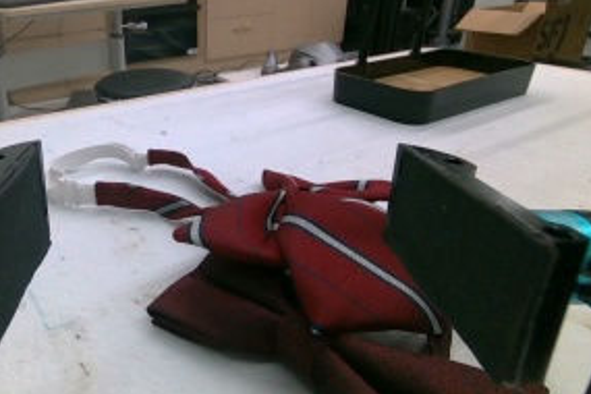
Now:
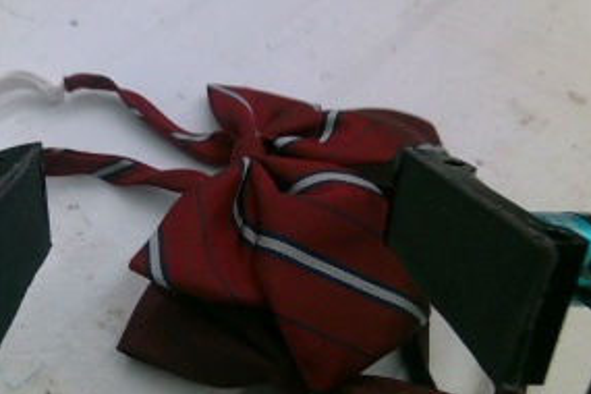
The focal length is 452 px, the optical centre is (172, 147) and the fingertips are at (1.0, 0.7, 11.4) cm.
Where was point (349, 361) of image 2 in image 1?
[351, 310]
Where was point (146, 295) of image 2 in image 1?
[180, 277]
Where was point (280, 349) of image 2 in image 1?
[291, 304]
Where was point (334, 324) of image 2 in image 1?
[341, 280]
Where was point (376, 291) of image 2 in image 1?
[381, 274]
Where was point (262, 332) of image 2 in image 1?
[276, 295]
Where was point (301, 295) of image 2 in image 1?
[314, 256]
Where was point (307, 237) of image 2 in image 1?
[326, 221]
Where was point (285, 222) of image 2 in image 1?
[309, 209]
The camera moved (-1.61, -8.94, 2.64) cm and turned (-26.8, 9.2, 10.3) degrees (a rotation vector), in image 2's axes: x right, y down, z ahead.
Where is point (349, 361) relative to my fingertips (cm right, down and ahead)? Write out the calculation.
Same point in image 1: (351, 310)
Lens distortion: small
With the camera's turn undone = (351, 310) rotated by (26.8, -9.2, -10.3) degrees = (271, 65)
Disparity in y = 65 - 361 = -296 px
Pixels from centre = 65 - 147 = -82 px
Depth = (focal length · move down - pixels from centre · move ahead) / disparity = (452 · (-8.94) - (-82) · 2.64) / (-296) = (-4040.88 - (-216.48)) / (-296) = -3824.4 / (-296) = 12.9 cm
Right of the camera = (x - centre x) · depth / focal length = (349 - 172) · 12.9 / 452 = 5.1 cm
Down from the camera = (y - centre y) · depth / focal length = (361 - 147) · 12.9 / 452 = 6.1 cm
Offset = (right, down, depth) - fingertips = (5.1, 6.1, 12.9) - (1.0, 0.7, 11.4) = (4.1, 5.4, 1.5) cm
Would closing now pinch that exact spot? no
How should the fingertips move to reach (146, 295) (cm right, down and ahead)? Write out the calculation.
Same point in image 1: (180, 277)
Lens distortion: small
With the camera's turn undone = (180, 277) rotated by (26.8, -9.2, -10.3) degrees = (110, 65)
Disparity in y = 65 - 295 = -230 px
Pixels from centre = 65 - 147 = -82 px
Depth = (focal length · move down - pixels from centre · move ahead) / disparity = (452 · (-8.94) - (-82) · 2.64) / (-230) = (-4040.88 - (-216.48)) / (-230) = -3824.4 / (-230) = 16.6 cm
Right of the camera = (x - centre x) · depth / focal length = (146 - 172) · 16.6 / 452 = -1.0 cm
Down from the camera = (y - centre y) · depth / focal length = (295 - 147) · 16.6 / 452 = 5.4 cm
Offset = (right, down, depth) - fingertips = (-1.0, 5.4, 16.6) - (1.0, 0.7, 11.4) = (-2.0, 4.7, 5.2) cm
Would closing now pinch that exact spot? no
